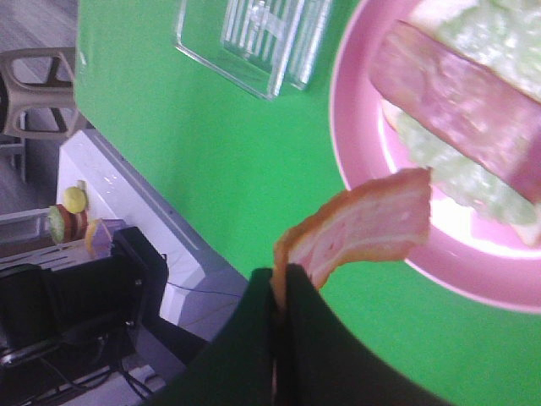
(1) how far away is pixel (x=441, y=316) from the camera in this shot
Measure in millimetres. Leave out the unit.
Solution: 296
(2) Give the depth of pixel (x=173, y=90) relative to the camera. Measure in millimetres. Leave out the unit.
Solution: 479
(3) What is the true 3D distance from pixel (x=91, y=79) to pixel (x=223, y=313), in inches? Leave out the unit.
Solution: 28.9
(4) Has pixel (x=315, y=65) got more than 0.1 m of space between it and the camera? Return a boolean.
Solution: True
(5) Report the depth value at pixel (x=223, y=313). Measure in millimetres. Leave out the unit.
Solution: 1141
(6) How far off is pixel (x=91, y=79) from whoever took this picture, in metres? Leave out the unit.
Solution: 0.615
